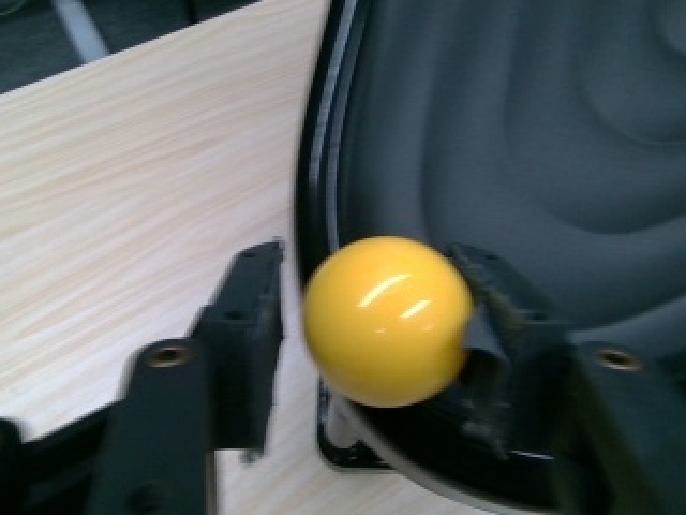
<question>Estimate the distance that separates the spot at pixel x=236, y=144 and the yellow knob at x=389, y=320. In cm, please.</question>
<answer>23.2 cm</answer>
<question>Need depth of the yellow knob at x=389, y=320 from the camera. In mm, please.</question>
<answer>82 mm</answer>
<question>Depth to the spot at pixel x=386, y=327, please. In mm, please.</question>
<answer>81 mm</answer>
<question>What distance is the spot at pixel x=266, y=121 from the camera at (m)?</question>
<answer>0.297 m</answer>
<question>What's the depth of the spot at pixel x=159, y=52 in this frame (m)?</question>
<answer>0.327 m</answer>
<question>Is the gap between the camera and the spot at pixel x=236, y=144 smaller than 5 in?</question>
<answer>No</answer>
